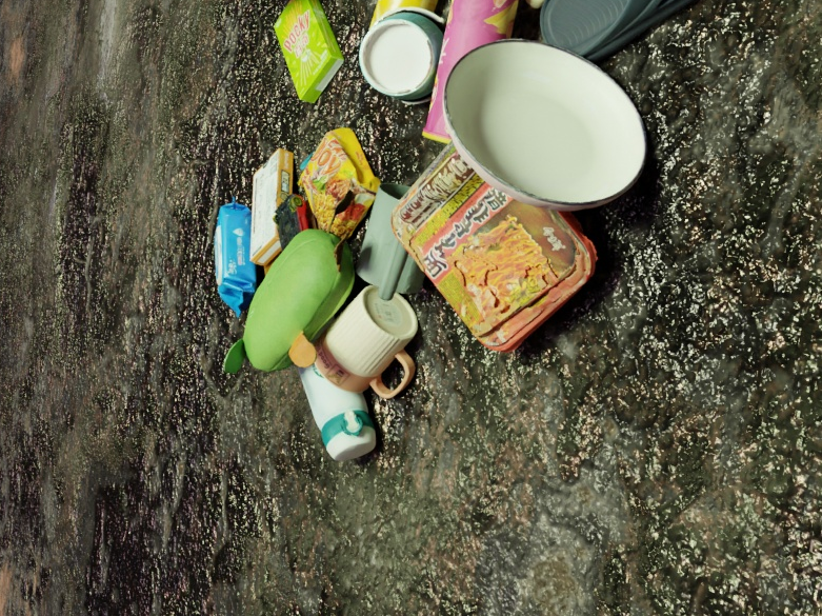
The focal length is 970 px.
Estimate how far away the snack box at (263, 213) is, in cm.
134.2
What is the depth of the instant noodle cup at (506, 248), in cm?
93.6
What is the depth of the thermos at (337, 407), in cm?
118.0
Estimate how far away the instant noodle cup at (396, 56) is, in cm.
105.2
